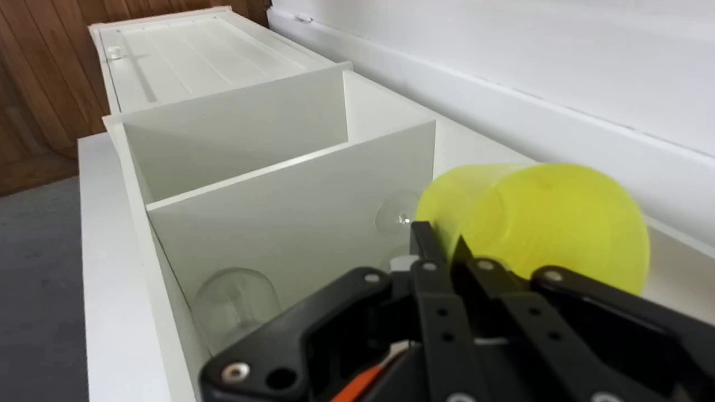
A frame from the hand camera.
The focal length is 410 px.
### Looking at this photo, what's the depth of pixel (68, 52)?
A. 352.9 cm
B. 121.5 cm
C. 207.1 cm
B. 121.5 cm

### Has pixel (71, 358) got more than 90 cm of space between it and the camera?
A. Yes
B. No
A. Yes

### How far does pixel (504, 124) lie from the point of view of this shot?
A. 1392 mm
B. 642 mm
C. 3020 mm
B. 642 mm

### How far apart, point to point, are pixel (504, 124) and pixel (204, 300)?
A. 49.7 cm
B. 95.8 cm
A. 49.7 cm

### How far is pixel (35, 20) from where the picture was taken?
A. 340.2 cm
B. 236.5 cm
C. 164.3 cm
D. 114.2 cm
D. 114.2 cm

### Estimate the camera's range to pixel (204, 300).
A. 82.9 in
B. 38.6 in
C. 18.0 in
C. 18.0 in

